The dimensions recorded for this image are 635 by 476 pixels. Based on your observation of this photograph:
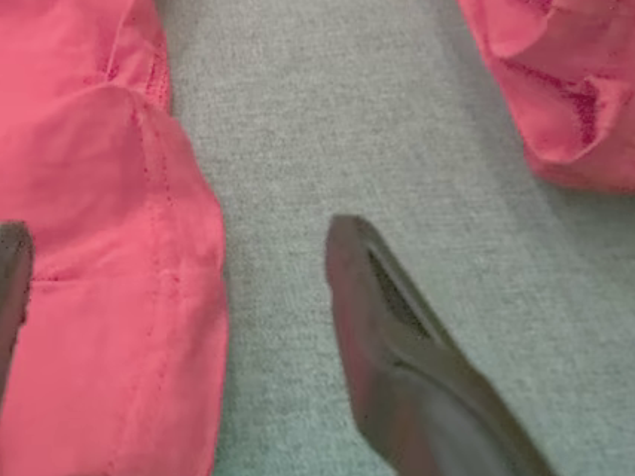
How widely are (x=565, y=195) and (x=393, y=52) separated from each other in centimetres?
6.6

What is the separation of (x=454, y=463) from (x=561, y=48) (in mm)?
113

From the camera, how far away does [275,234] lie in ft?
0.58

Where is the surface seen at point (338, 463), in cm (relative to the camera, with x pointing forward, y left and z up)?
(14.7, -0.3, -4.3)

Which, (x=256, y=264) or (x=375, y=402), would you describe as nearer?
(x=375, y=402)

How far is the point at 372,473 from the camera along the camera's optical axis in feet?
0.48

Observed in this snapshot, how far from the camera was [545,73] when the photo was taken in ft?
0.56

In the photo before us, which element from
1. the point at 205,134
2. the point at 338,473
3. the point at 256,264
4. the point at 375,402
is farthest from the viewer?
the point at 205,134

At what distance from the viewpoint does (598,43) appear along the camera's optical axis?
16.2 cm

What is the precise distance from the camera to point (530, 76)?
0.570 feet

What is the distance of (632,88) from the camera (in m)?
0.16

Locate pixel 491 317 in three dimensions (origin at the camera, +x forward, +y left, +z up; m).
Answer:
(0.169, -0.036, -0.017)

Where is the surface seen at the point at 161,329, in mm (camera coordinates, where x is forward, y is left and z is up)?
(140, 30, -18)

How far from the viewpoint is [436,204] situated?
0.612 ft

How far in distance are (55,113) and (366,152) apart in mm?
81

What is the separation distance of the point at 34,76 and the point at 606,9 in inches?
5.51

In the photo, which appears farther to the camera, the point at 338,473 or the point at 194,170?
the point at 194,170

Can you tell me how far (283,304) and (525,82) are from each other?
7.4 cm

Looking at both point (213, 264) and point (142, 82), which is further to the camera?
point (142, 82)

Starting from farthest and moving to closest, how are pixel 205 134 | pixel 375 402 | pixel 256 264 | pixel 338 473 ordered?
pixel 205 134, pixel 256 264, pixel 338 473, pixel 375 402

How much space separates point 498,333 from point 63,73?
0.13m

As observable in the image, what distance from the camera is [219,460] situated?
145 millimetres

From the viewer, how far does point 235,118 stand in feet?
0.66
